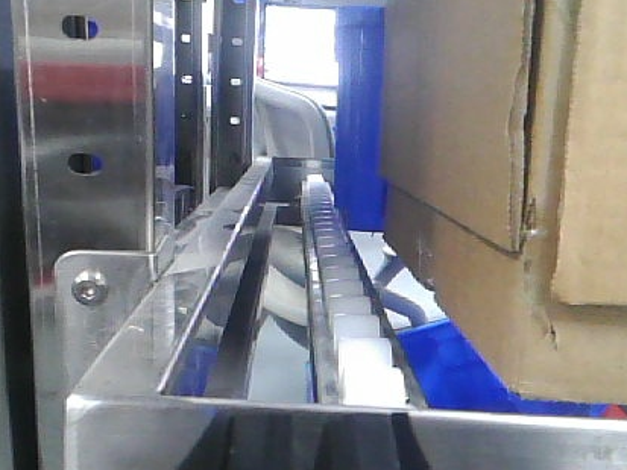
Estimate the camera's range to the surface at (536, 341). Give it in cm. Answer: 26.1
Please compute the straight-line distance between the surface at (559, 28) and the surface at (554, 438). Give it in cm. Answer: 13.3
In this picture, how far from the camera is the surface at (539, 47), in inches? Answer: 9.6
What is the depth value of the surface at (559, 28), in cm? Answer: 23.8
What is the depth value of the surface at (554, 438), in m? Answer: 0.167
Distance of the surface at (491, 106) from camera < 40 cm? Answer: yes
